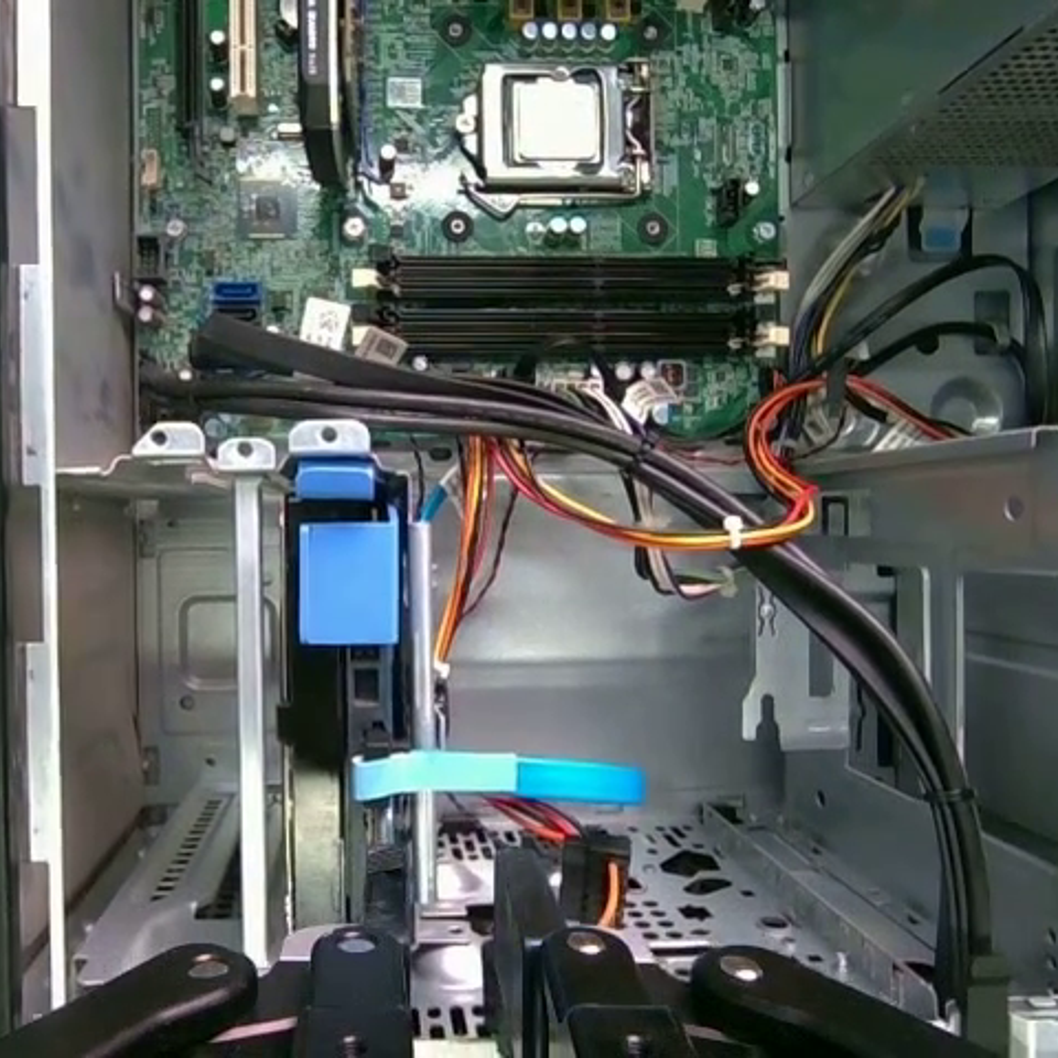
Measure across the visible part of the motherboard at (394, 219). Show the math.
Physical size ≈ 24.6 cm
Edge pixels: (137, 219), (779, 219)
Size in the image = 779 − 137 = 642 px
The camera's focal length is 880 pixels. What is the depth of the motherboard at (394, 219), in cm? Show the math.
Depth = focal length × physical size / size in the image = 880 × 24.6 / 642 = 33.7 cm
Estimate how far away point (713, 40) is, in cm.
33.6
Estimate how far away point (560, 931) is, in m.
0.113
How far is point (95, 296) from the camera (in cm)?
28.3
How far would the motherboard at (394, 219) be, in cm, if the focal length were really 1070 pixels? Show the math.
Depth = focal length × physical size / size in the image = 1070 × 24.6 / 642 = 41.0 cm
